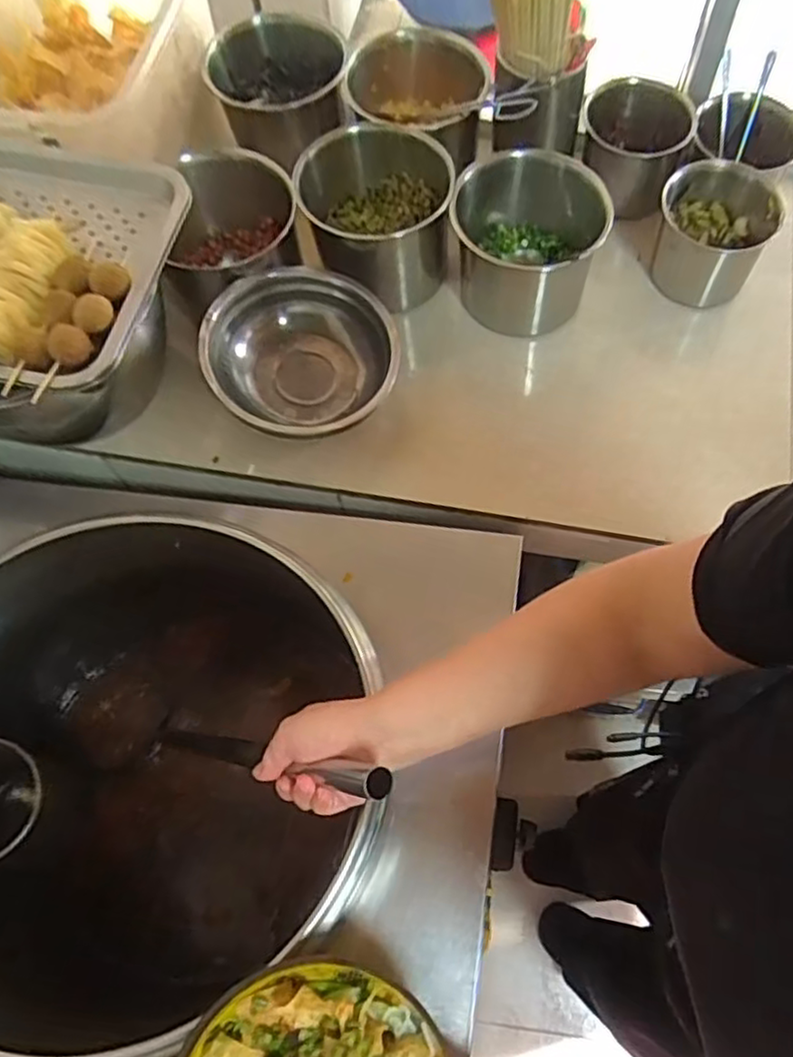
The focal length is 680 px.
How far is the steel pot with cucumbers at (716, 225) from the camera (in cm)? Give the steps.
Opposite edges: (715, 159), (715, 307)
Actual size ≈ 18.3 cm
Apparent size = 307 − 159 = 148 px
Distance = focal length × actual size ÷ apparent size = 680 × 18.3 ÷ 148 = 84.1 cm
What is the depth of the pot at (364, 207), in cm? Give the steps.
Opposite edges: (391, 126), (391, 313)
Actual size ≈ 22.2 cm
Apparent size = 313 − 126 = 187 px
Distance = focal length × actual size ÷ apparent size = 680 × 22.2 ÷ 187 = 80.7 cm
